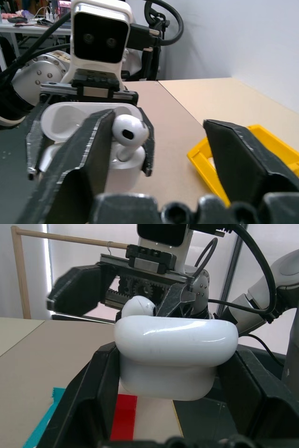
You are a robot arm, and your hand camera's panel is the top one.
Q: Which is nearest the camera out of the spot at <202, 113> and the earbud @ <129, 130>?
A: earbud @ <129, 130>
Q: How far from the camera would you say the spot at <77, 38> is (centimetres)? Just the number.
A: 13
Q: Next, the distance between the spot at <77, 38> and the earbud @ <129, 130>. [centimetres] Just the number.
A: 8
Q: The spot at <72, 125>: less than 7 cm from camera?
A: No
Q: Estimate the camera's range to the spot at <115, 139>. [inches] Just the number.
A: 4
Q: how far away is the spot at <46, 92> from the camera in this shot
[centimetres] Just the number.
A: 13
